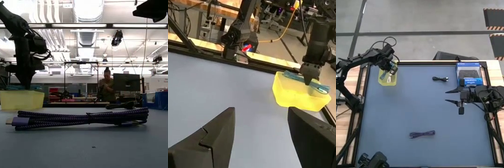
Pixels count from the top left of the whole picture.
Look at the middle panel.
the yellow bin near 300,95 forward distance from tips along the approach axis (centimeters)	37.7
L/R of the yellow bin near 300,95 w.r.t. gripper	right
